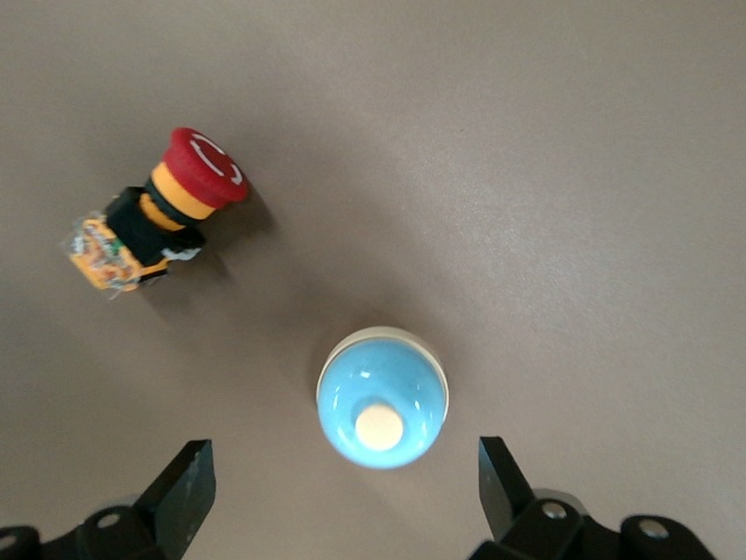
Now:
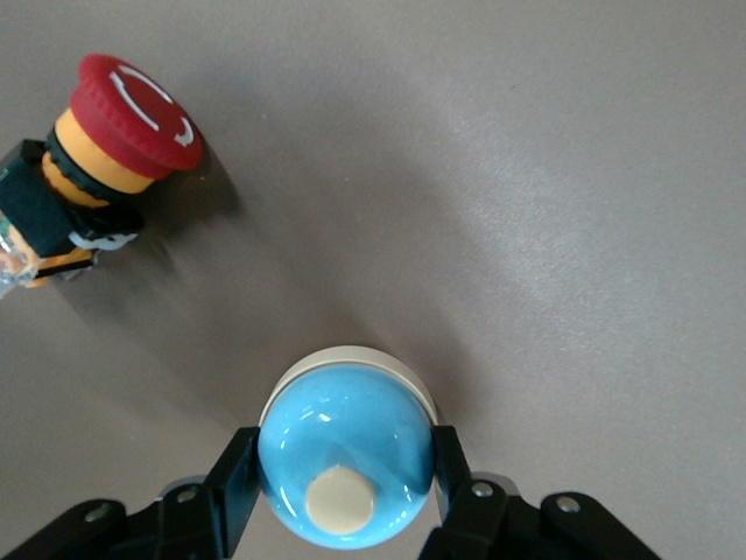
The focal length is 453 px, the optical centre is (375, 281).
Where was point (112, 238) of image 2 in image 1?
[186, 252]
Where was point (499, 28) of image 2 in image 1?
[449, 90]
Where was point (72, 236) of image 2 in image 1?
[164, 250]
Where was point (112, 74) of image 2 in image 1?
[191, 139]
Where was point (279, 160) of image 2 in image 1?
[300, 189]
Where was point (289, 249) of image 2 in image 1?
[311, 252]
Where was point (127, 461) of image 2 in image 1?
[195, 421]
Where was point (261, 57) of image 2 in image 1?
[285, 119]
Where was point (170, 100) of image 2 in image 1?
[223, 153]
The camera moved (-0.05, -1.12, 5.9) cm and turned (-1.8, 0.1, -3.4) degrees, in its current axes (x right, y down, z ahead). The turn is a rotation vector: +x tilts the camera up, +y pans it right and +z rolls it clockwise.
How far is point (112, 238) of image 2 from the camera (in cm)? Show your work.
Same point in image 1: (186, 252)
Lens distortion: small
With the camera's turn undone = (186, 252) rotated by (1.8, -0.1, 3.4) degrees = (187, 226)
Shift in x = 187 - 112 = 75 px
Pixels from centre = 187 - 375 = -188 px
Depth = (focal length * move right - pixels from centre * move ahead) / shift = (453 * (-0.05) - (-188) * 5.9) / 75 = (-22.65 - (-1109.2)) / 75 = 1086.55 / 75 = 14.5 cm
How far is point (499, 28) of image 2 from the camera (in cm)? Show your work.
Same point in image 1: (449, 90)
Lens distortion: small
With the camera's turn undone = (449, 90) rotated by (1.8, -0.1, 3.4) degrees = (461, 78)
Shift in y = 78 - 28 = 50 px
Pixels from centre = 78 - 281 = -203 px
Depth = (focal length * move down - pixels from centre * move ahead) / shift = (453 * (-1.12) - (-203) * 5.9) / 50 = (-507.36 - (-1197.7)) / 50 = 690.34 / 50 = 13.8 cm
